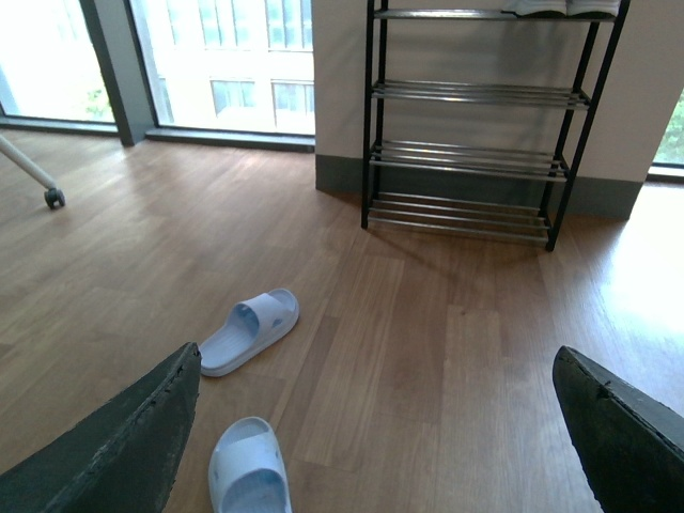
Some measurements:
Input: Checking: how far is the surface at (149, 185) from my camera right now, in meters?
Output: 1.463
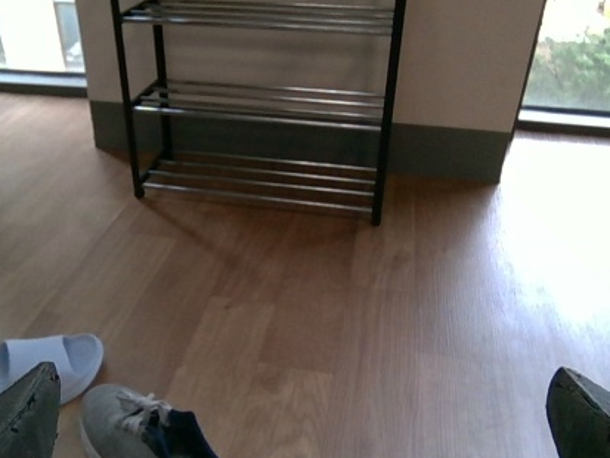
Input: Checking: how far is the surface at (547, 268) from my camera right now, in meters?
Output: 1.067
